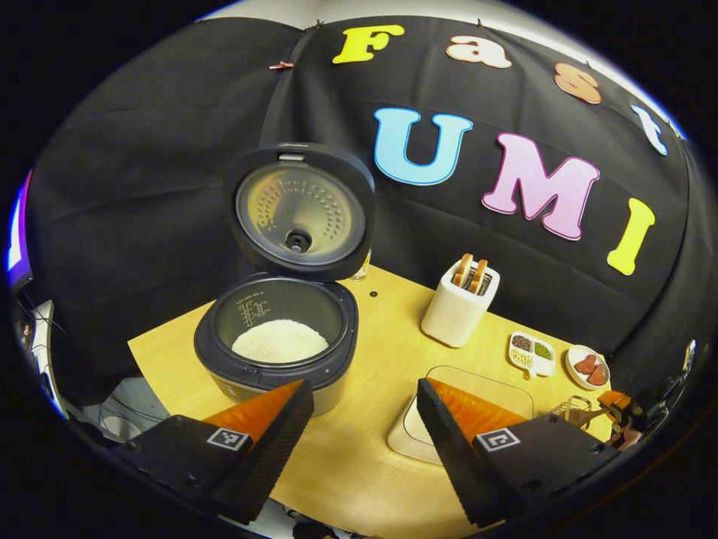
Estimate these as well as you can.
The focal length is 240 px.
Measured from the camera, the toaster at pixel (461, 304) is 47 centimeters away.
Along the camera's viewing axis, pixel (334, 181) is 28 centimeters out.
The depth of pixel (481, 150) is 58 centimeters.
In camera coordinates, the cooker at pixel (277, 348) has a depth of 36 centimeters.
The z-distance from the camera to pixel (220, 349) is 25 centimeters.
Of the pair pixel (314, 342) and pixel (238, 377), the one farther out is pixel (314, 342).
